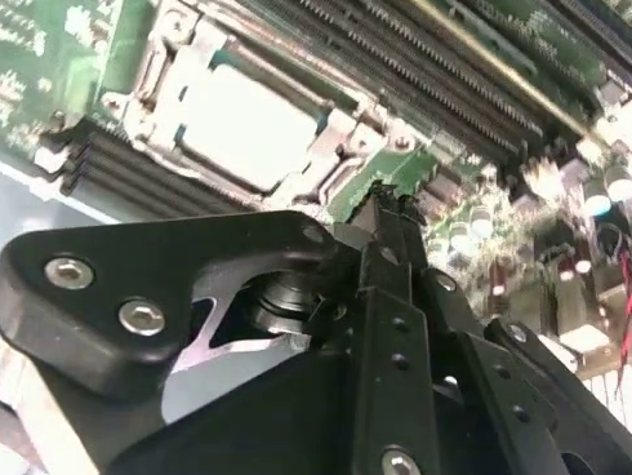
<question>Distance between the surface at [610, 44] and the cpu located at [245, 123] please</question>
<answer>11.4 cm.</answer>
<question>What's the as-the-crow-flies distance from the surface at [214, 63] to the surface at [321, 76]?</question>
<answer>3.5 cm.</answer>
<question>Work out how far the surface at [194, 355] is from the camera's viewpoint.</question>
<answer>9.4 cm.</answer>
